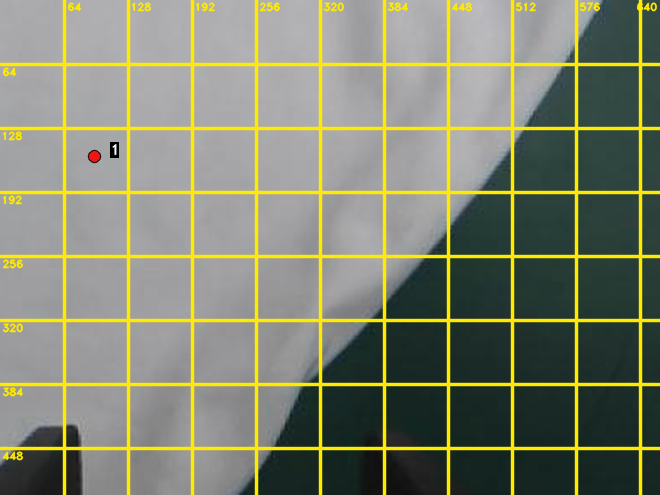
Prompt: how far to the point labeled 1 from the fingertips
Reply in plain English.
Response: 0.124 m from the fingertips.

